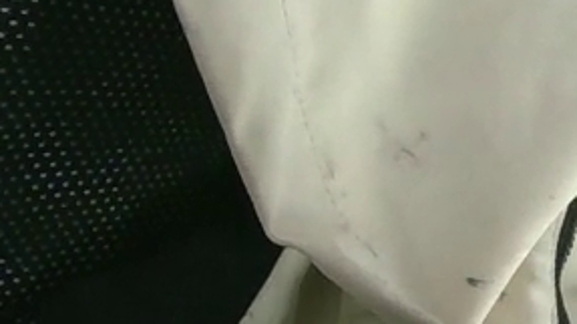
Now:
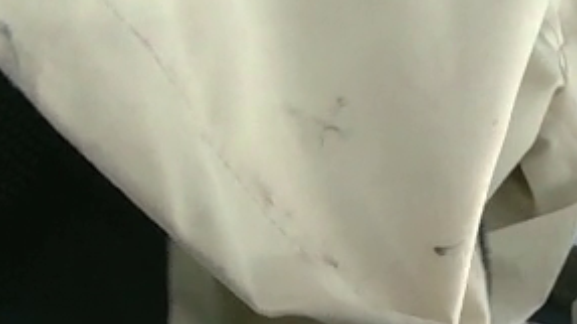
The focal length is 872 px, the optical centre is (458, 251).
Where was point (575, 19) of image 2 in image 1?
out of view
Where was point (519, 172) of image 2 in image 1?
out of view
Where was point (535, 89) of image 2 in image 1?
out of view
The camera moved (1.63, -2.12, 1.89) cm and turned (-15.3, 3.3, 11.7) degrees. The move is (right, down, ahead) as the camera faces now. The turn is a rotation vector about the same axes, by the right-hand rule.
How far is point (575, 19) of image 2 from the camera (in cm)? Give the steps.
Same point in image 1: out of view, so can't triangulate
Depth by eye ~ 52.7 cm
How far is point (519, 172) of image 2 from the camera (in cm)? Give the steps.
Same point in image 1: out of view, so can't triangulate
Depth by eye ~ 42.1 cm
